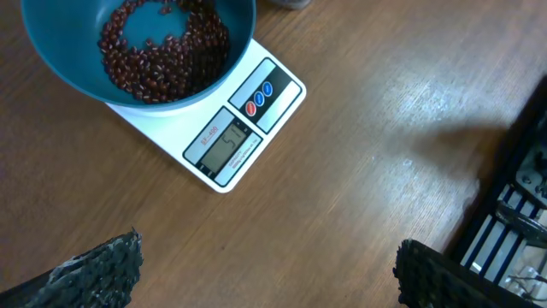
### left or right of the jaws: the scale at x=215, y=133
left

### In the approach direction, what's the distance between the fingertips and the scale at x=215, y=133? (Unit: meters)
0.199

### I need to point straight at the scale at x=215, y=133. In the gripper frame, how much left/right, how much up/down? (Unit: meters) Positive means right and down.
-0.060, 0.035

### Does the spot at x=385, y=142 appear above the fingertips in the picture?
yes

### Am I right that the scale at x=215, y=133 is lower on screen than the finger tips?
no

